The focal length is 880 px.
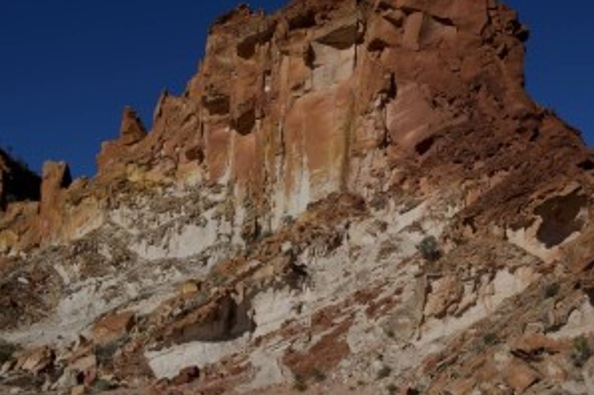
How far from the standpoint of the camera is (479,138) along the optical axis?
33.8 metres

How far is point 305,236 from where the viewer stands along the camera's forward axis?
1378 inches

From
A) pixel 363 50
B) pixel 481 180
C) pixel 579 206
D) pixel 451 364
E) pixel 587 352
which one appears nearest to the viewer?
pixel 587 352

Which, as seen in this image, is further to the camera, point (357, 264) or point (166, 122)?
point (166, 122)

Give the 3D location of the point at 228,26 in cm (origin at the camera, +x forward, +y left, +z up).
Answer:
(5256, 393, 983)

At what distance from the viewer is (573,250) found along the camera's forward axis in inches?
854

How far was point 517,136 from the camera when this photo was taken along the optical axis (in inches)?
1308

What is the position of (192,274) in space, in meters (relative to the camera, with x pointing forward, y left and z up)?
(45.14, 5.31, -3.93)

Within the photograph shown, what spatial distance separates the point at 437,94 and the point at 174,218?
18.9 metres

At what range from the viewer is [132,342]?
35909mm

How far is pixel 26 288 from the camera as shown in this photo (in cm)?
5278

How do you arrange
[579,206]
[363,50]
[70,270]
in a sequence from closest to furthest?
[579,206], [363,50], [70,270]

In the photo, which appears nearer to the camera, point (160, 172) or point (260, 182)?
point (260, 182)

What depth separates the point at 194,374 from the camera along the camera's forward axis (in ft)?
103

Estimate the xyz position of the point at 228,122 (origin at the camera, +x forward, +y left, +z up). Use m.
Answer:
(49.87, 3.78, 4.11)

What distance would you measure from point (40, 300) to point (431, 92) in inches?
1073

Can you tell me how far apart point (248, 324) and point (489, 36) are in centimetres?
1600

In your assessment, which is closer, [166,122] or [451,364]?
[451,364]

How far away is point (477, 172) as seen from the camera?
106ft

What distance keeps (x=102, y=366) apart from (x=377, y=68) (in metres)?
16.9

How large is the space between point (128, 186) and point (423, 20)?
23858 mm

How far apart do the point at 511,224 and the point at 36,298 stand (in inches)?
1311

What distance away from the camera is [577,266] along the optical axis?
20668 mm
